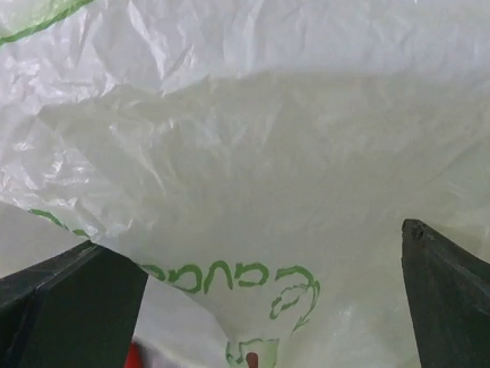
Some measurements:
Work out how far left or right the bag near (235, 79) is from the claw. Use millimetres. Tell me briefly. -> Roughly 9 mm left.
How far ahead of the fingertips, along the approach axis, is the bag near (235, 79), in millimetres? Tell me briefly. -> Approximately 17 mm.
